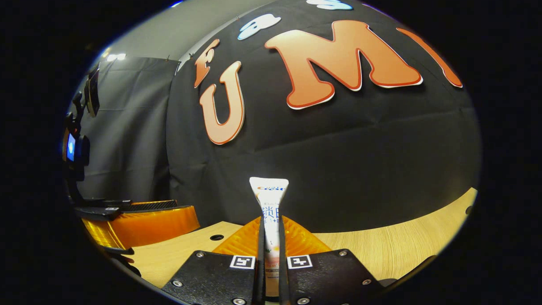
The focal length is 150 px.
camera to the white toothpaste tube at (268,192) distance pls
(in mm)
159
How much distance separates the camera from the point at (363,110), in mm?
237
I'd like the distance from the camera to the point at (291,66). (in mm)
304
